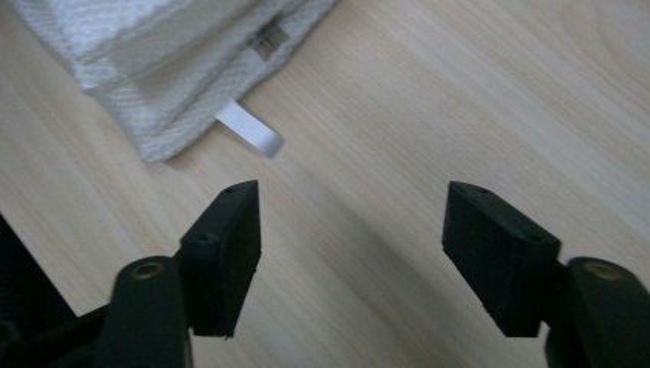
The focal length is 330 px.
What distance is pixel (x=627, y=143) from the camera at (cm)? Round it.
13cm
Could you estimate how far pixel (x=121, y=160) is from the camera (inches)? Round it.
6in
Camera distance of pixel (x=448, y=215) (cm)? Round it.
9cm
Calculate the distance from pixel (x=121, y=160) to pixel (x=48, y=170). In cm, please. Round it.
4cm
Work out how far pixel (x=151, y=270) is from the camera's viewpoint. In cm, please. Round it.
6cm
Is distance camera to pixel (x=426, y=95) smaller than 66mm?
no
